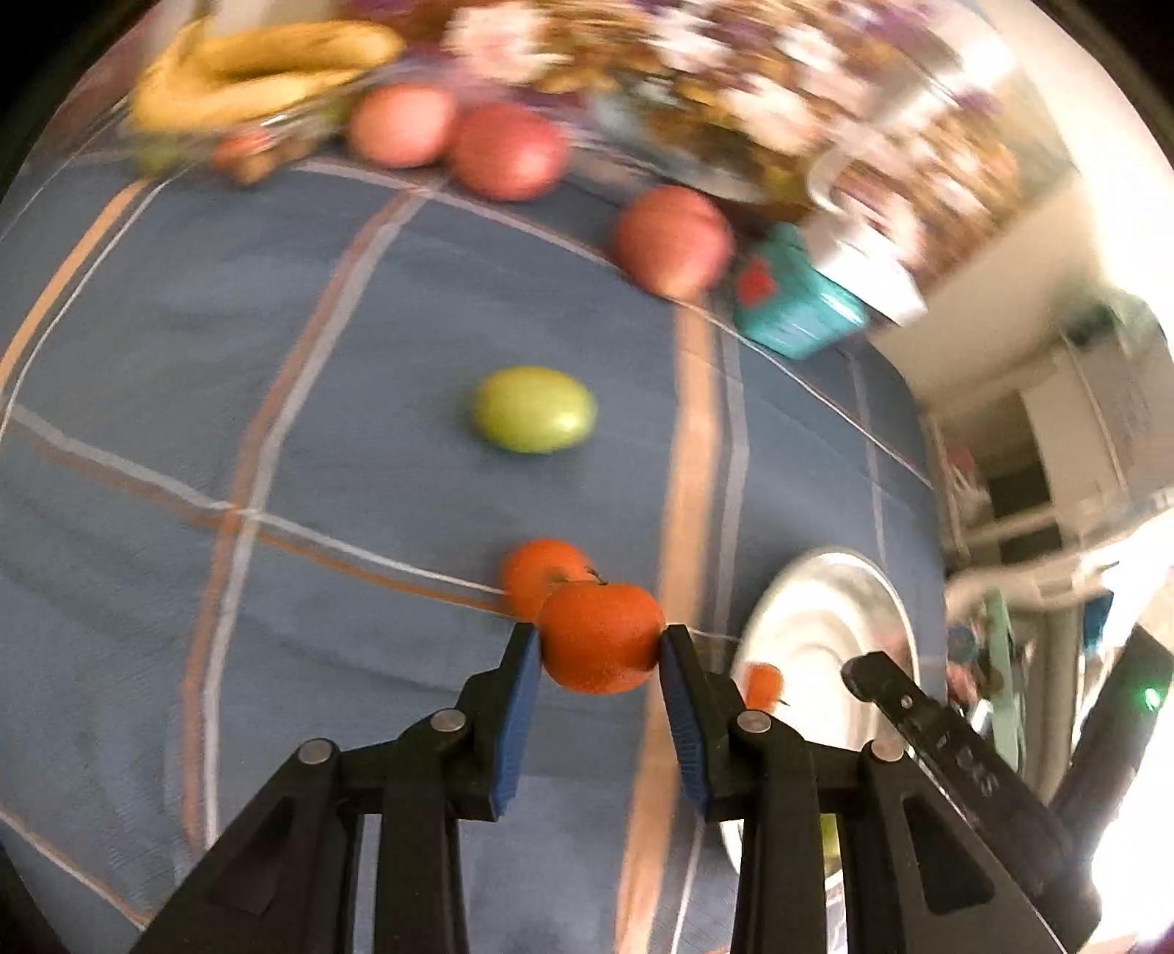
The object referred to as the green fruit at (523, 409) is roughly 55 millimetres long.
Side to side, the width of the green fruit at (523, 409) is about 37 millimetres.
